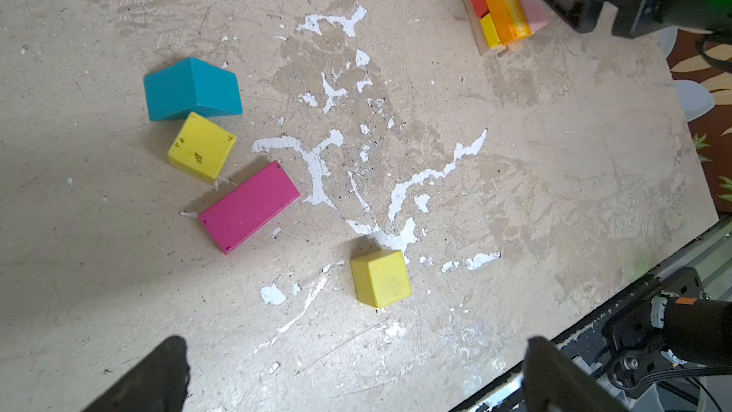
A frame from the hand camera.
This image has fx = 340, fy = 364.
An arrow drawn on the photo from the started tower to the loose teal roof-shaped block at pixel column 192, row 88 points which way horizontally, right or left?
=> left
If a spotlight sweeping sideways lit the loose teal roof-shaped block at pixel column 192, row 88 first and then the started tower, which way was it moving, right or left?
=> right
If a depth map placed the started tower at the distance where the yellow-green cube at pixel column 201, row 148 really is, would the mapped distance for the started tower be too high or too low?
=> too low
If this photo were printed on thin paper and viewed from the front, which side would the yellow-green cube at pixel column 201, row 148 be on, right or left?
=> left
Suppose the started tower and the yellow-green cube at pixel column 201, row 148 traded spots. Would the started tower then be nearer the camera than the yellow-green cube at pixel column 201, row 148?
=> yes
